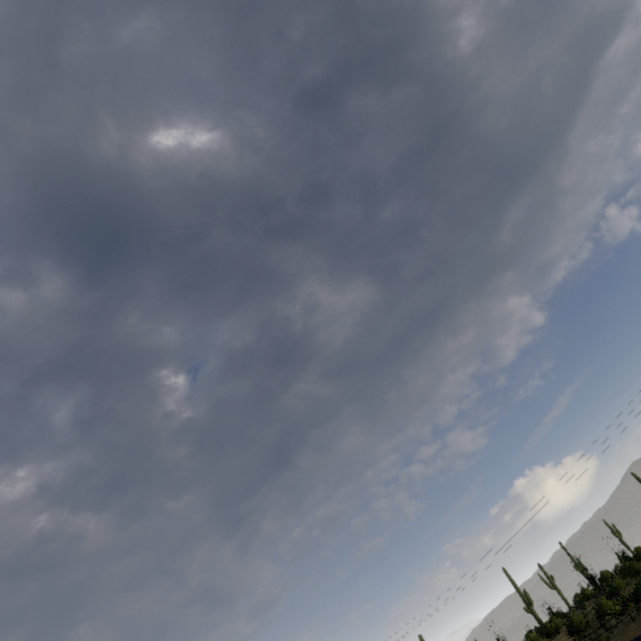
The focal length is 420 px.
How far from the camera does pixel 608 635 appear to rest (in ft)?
84.8

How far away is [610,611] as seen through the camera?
29446 mm

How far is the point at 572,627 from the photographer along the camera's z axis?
34.5 m

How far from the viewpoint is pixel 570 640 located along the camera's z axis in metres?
37.4

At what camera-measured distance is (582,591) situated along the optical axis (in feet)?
188

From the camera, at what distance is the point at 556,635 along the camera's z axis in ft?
163
